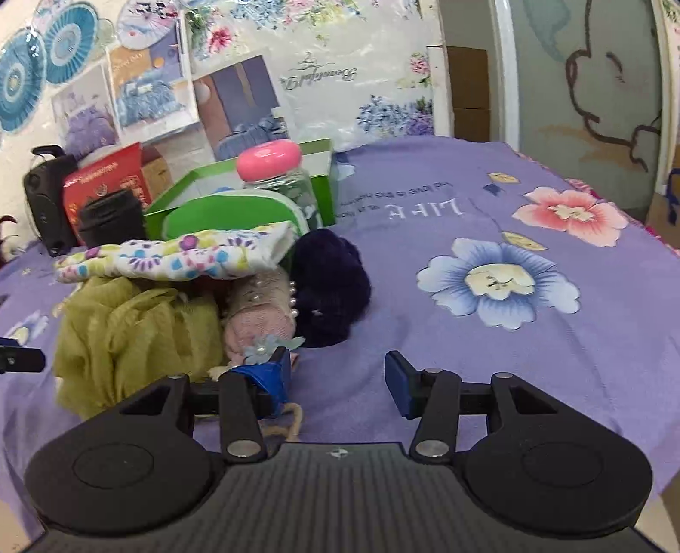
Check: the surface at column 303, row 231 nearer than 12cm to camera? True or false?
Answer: False
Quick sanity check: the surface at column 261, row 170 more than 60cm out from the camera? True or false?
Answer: False
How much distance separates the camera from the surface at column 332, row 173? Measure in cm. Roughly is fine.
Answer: 41
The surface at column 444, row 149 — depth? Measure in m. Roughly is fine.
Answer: 0.56
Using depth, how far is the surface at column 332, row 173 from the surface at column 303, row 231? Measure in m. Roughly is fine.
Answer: 0.16
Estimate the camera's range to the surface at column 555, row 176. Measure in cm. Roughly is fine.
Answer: 43
